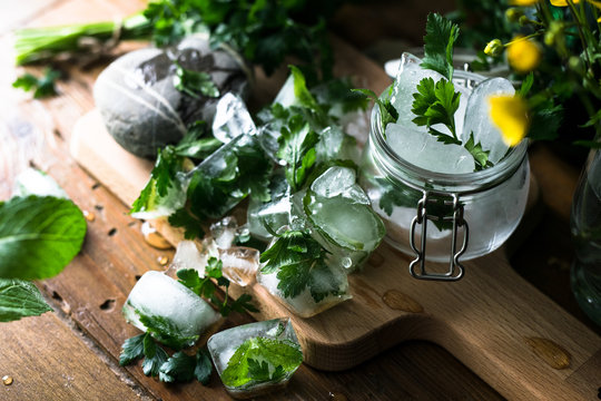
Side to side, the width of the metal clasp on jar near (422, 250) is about 3.0 centimetres.
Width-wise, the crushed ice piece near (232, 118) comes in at 2.7 centimetres.
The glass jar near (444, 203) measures 8.8 centimetres across.
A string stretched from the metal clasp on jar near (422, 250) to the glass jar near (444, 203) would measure 2.7 centimetres.
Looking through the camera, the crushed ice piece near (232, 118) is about 60.8 centimetres away.
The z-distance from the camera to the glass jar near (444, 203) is 53.8 centimetres.
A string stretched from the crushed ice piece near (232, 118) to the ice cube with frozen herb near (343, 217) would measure 10.0 centimetres.
